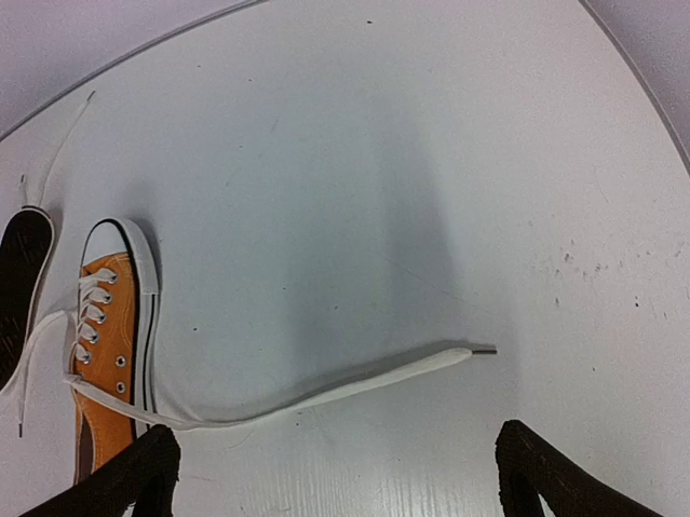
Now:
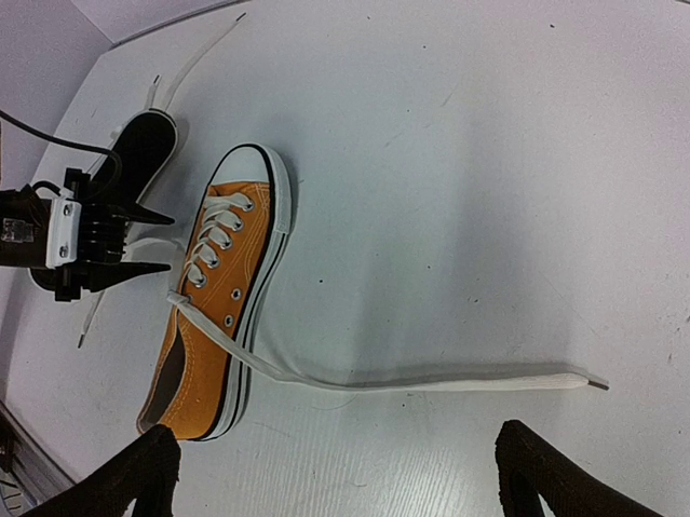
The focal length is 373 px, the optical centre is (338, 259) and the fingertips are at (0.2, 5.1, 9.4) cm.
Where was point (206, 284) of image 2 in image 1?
[92, 359]
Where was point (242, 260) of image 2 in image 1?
[118, 329]
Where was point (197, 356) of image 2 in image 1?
[100, 427]
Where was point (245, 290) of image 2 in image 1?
[129, 356]
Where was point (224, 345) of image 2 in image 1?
[122, 411]
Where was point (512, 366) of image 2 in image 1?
[388, 359]
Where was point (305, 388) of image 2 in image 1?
[207, 431]
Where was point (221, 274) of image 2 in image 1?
[103, 346]
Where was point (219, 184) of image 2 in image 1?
[88, 263]
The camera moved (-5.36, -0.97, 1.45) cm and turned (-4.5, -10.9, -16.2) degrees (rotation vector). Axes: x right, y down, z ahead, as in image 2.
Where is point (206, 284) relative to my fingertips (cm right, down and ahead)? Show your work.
In image 1: (92, 359)
Lens distortion: too large to triangulate
Estimated depth ≈ 24.5 cm
Right of the camera ≈ -9.0 cm
Down from the camera ≈ 1.7 cm
Offset = (right, down, depth) - fingertips = (-9.0, 1.7, 24.5) - (0.2, 5.1, 9.4) = (-9.2, -3.4, 15.1) cm
Would the fingertips close on that exact spot? no
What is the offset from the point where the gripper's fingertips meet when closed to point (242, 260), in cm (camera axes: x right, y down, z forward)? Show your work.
In image 1: (118, 329)
Lens distortion: too large to triangulate
Estimated depth ≈ 26.0 cm
Right of the camera = (x - centre x) * depth / focal length = (242 - 338) * 26.0 / 373 = -6.7 cm
Down from the camera = (y - centre y) * depth / focal length = (260 - 259) * 26.0 / 373 = 0.1 cm
Offset = (right, down, depth) - fingertips = (-6.7, 0.1, 26.0) - (0.2, 5.1, 9.4) = (-6.9, -5.0, 16.6) cm
Would the fingertips close on that exact spot? no
